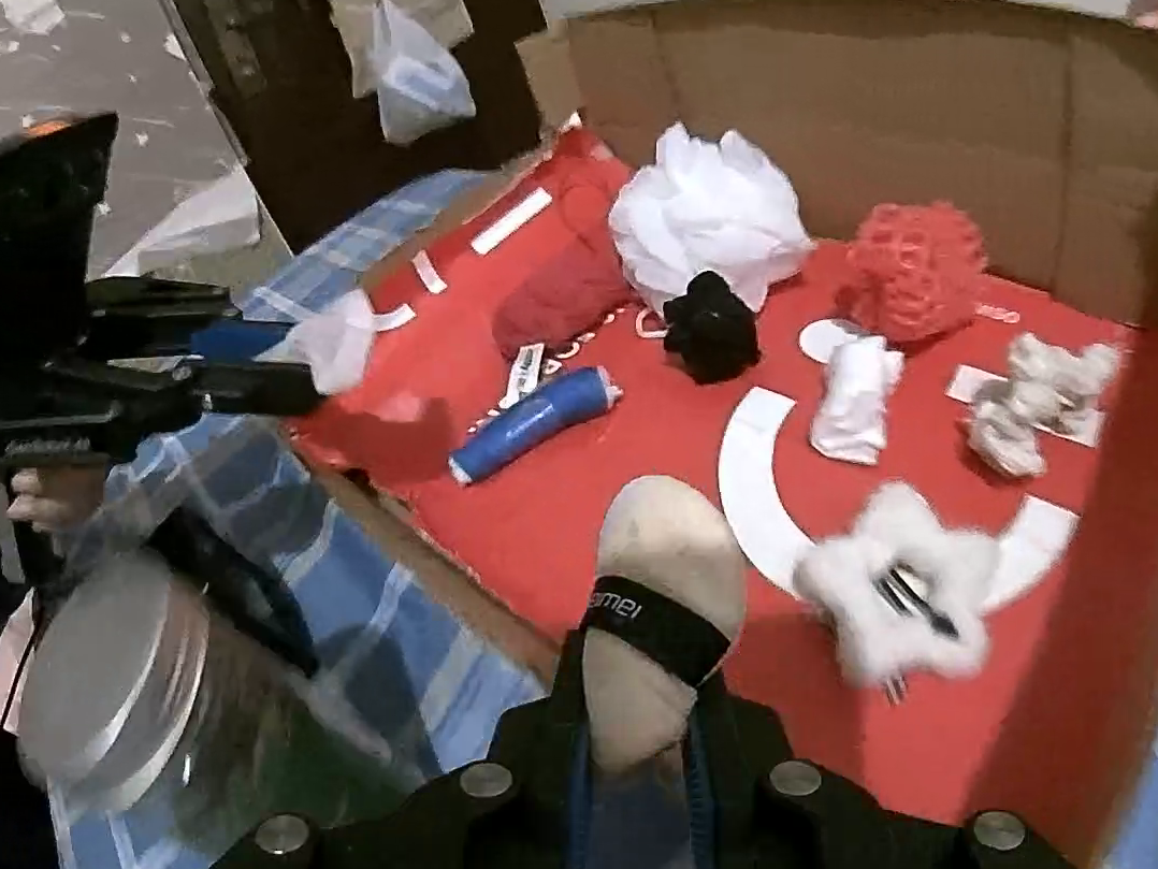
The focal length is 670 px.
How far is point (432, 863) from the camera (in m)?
0.062
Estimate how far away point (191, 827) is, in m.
0.104
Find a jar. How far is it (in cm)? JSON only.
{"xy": [102, 699], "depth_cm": 9.0}
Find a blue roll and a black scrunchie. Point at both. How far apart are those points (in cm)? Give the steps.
Blue roll: pixel (532, 436), depth ~ 27.5 cm
Black scrunchie: pixel (711, 326), depth ~ 25.5 cm
Gap in the image plane ~ 8.4 cm
Depth gap = 27.5 - 25.5 = 2.0 cm
Straight-line distance = sqrt(gap in the image plane**2 + depth gap**2) = sqrt(8.4**2 + 2.0**2) = 8.6 cm
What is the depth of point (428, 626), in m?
0.228
